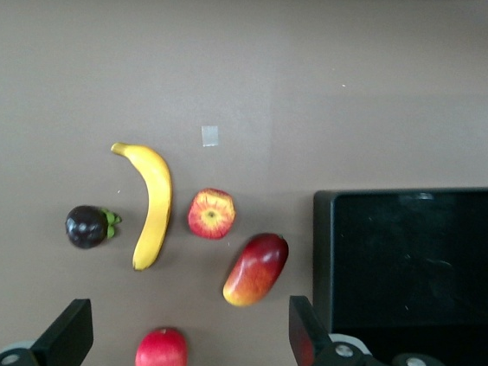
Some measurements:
from the camera's view, the apple seen at (x=211, y=212) is, relative to the box seen at (x=321, y=253), on the left.
The correct sideways move for the gripper to line up with the banana seen at (x=151, y=206) is to the left.
